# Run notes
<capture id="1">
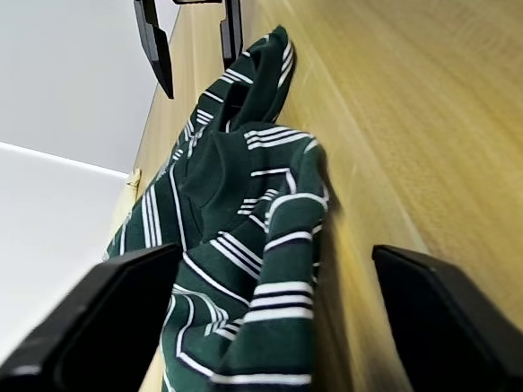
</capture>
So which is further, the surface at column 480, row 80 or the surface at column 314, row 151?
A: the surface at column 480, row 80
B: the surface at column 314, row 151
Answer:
B
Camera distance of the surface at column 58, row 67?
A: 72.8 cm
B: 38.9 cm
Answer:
A
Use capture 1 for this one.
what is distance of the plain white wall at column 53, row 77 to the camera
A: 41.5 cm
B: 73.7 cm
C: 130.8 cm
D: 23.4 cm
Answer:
B
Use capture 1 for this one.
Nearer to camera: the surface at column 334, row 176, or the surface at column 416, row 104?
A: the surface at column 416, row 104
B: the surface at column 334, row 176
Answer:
A
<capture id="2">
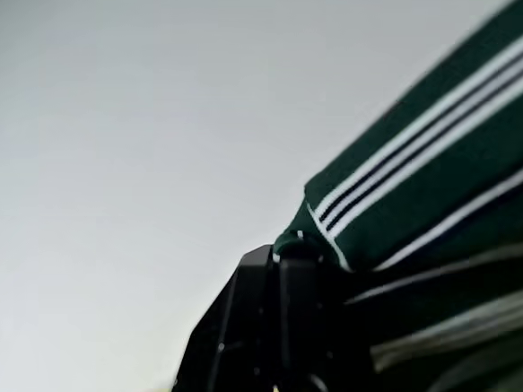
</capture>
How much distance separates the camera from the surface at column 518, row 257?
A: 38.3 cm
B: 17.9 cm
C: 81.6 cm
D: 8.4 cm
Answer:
D
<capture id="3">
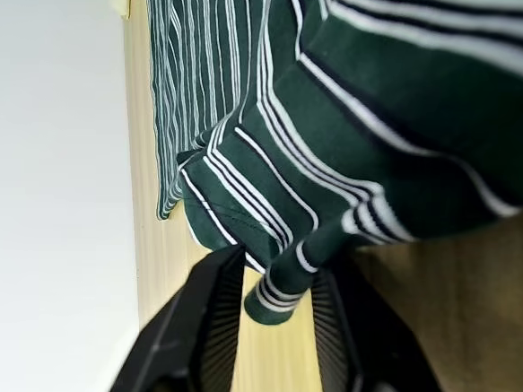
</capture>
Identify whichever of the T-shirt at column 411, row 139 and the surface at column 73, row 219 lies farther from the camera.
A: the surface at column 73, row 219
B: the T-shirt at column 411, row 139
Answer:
A
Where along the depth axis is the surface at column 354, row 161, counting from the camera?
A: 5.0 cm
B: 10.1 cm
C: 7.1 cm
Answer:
C
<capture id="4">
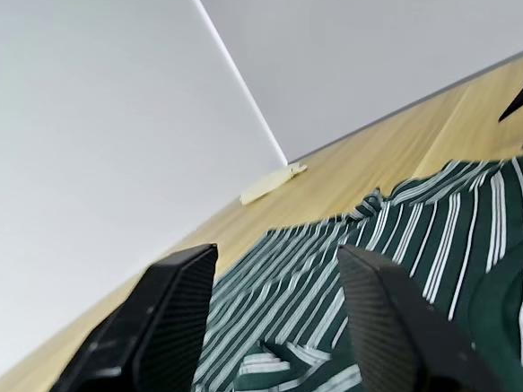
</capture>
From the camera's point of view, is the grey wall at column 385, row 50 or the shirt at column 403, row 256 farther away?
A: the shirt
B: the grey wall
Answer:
B
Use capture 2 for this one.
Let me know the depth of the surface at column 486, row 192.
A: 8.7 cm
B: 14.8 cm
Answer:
A
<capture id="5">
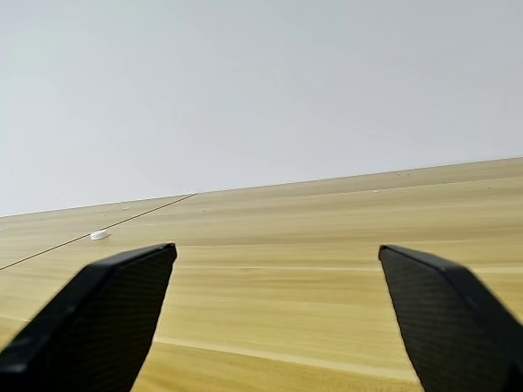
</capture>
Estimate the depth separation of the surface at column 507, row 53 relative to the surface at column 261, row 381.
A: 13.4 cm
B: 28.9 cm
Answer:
B
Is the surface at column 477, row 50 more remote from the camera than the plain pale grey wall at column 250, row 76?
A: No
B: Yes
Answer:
A
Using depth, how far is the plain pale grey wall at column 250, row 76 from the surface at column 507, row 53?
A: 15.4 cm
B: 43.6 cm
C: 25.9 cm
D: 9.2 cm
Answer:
B
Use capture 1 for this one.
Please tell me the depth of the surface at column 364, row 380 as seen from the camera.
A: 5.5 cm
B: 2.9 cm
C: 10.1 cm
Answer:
C
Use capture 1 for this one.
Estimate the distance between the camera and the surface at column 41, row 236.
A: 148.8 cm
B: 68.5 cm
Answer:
B
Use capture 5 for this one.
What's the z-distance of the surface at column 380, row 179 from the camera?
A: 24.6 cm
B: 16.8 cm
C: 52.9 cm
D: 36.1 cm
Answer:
C
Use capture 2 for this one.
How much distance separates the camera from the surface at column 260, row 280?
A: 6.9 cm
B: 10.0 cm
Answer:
A
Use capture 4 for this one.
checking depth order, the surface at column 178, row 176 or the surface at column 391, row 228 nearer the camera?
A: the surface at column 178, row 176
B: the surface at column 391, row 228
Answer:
B
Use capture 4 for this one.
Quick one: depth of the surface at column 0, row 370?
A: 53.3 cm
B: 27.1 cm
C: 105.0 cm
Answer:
A
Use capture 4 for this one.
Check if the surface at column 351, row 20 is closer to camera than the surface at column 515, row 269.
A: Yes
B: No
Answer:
B
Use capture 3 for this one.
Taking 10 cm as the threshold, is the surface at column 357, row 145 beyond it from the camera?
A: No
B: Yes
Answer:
A
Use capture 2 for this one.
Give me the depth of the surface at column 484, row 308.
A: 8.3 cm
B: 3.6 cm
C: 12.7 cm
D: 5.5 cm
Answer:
A
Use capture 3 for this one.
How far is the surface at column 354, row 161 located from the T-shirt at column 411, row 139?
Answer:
1.5 cm
